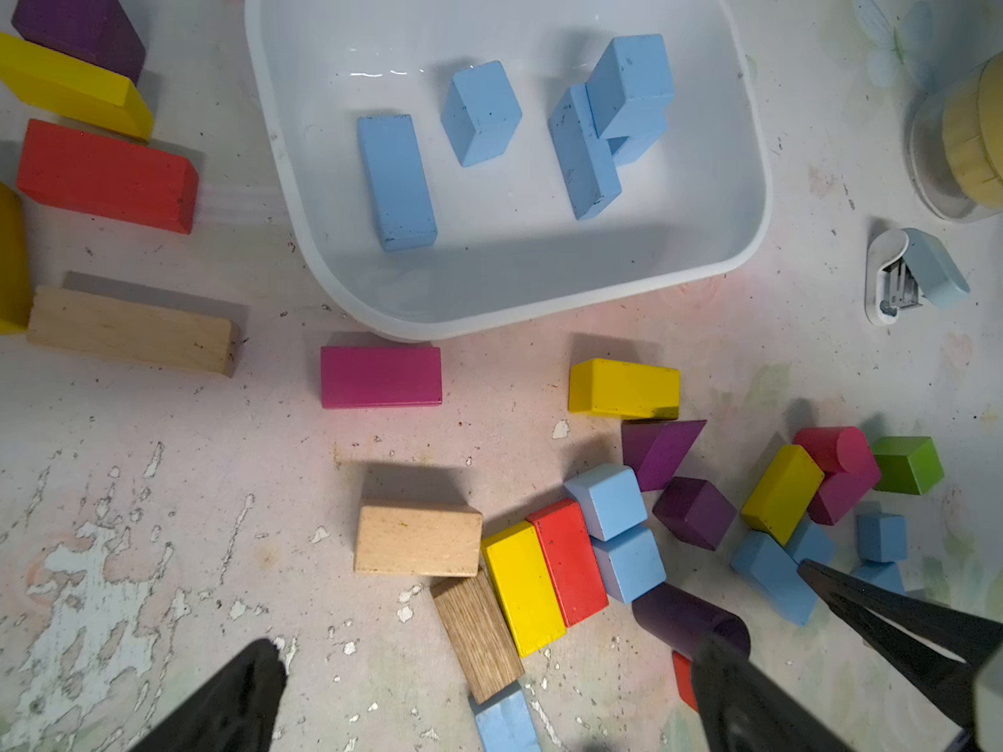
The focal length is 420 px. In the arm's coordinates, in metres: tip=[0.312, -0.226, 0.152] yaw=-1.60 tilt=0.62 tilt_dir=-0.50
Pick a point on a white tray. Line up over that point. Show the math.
White tray: at (349, 58)
Spot straight below the gripper: (412, 534)
Gap right in the image ≈ -0.034 m
Gap up in the image ≈ 0.223 m
Image right, in the arm's axes = (cos(yaw), sin(yaw)) = (cos(-1.60), sin(-1.60)) = (-0.029, -1.000)
Image up, in the arm's axes = (-sin(yaw), cos(yaw)) = (1.000, -0.029)
Move = gap right × image right + gap up × image up = -0.034 × (-0.029, -1.000) + 0.223 × (1.000, -0.029) = (0.224, 0.028) m
New position = tip + move = (0.312, -0.226) + (0.224, 0.028) = (0.536, -0.198) m
Length of the move = √(0.224² + 0.028²) = 0.226 m
Lined up before the move (within 0.02 m)? 0.226 ≥ 0.02, so no
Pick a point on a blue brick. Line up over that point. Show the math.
Blue brick: at (391, 155)
Spot straight below the gripper: (412, 534)
Gap right in the image ≈ -0.012 m
Gap up in the image ≈ 0.180 m
Image right, in the arm's axes = (cos(yaw), sin(yaw)) = (cos(-1.60), sin(-1.60)) = (-0.029, -1.000)
Image up, in the arm's axes = (-sin(yaw), cos(yaw)) = (1.000, -0.029)
Move = gap right × image right + gap up × image up = -0.012 × (-0.029, -1.000) + 0.180 × (1.000, -0.029) = (0.180, 0.007) m
New position = tip + move = (0.312, -0.226) + (0.180, 0.007) = (0.492, -0.219) m
Length of the move = √(0.180² + 0.007²) = 0.180 m
Lined up before the move (within 0.02 m)? 0.180 ≥ 0.02, so no
